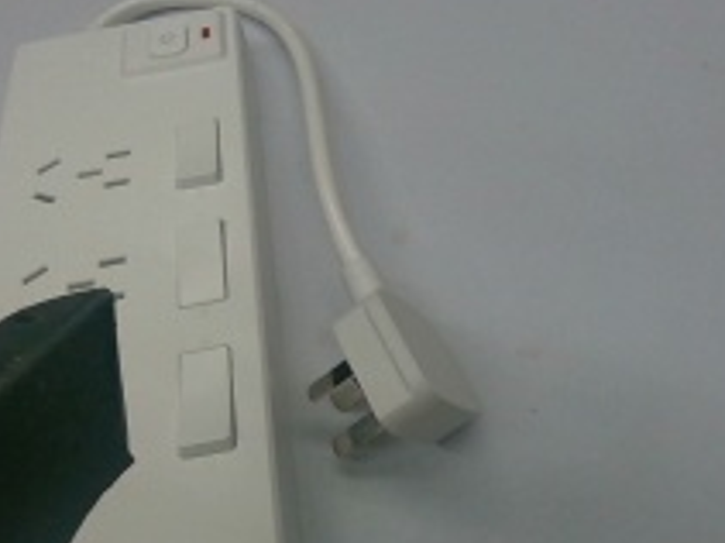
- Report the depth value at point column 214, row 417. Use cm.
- ~18.6 cm
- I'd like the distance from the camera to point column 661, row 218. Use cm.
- ~23.7 cm
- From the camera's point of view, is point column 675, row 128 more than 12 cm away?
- yep
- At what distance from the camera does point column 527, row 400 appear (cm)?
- ~20.7 cm
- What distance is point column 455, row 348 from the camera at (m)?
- ~0.219 m
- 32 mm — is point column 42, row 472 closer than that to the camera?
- nope
